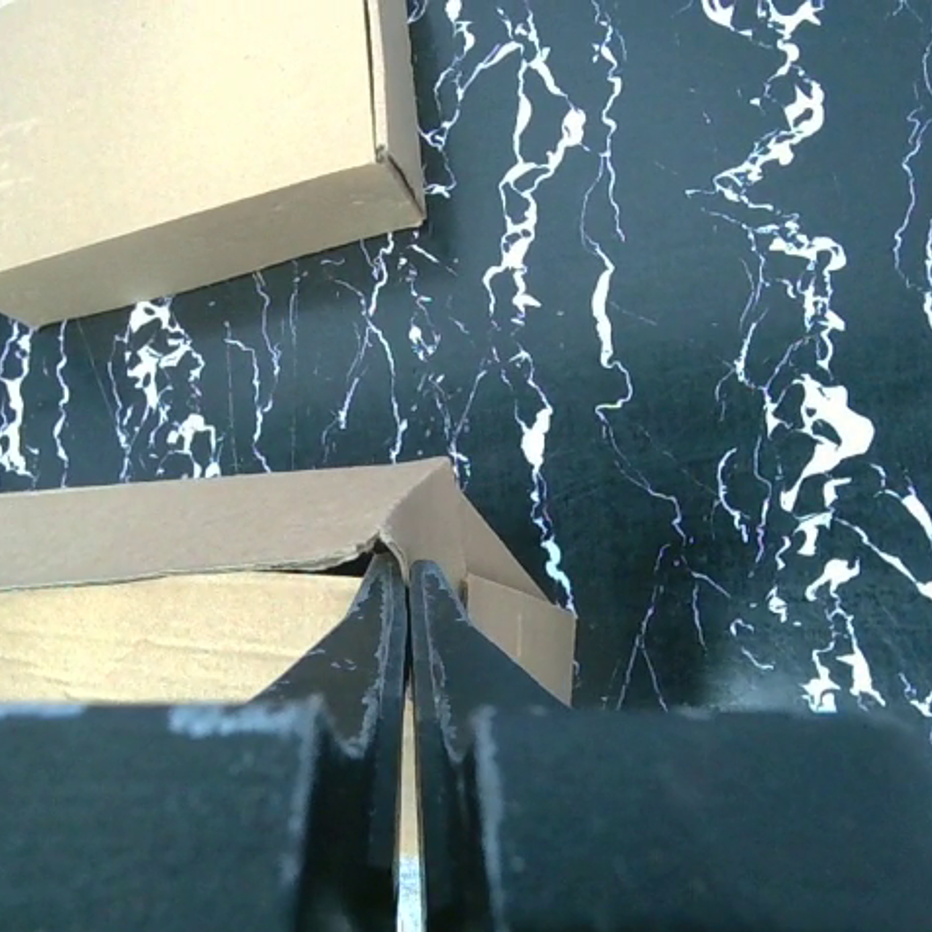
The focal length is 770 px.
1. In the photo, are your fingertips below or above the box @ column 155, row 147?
Below.
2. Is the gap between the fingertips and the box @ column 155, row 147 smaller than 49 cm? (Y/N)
Y.
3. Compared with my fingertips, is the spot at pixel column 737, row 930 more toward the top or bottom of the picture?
Bottom.
